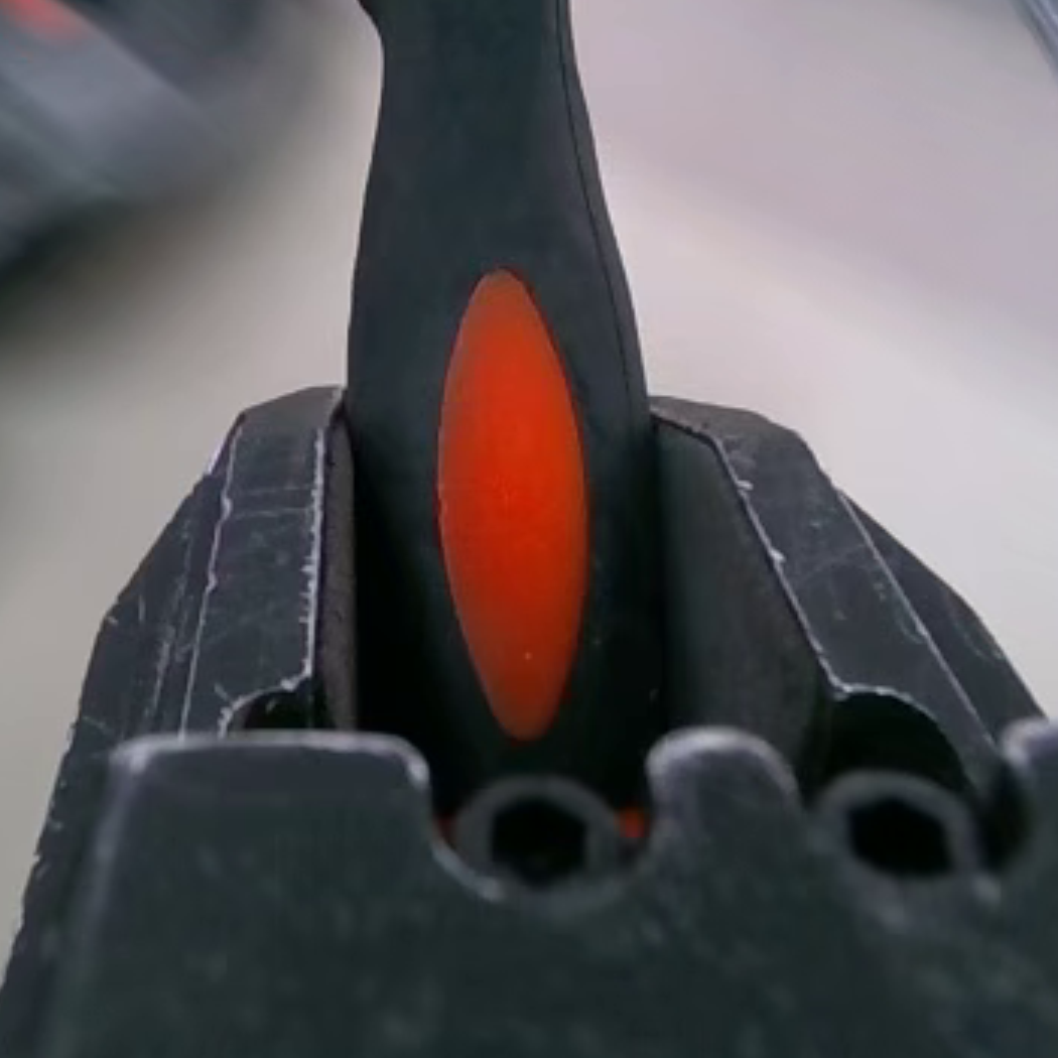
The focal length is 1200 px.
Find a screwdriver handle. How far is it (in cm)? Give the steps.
Position in the image: (497, 394)
Edges: (353, 319), (627, 304)
Size in the image = √((627 - 353)² + (319 - 304)²) = 274 px
True size ≈ 2.2 cm
Depth = focal length · true size / size in the image = 1200 · 2.2 / 274 = 9.6 cm
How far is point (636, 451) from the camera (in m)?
0.089
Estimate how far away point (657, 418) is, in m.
0.095
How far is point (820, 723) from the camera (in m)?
0.062
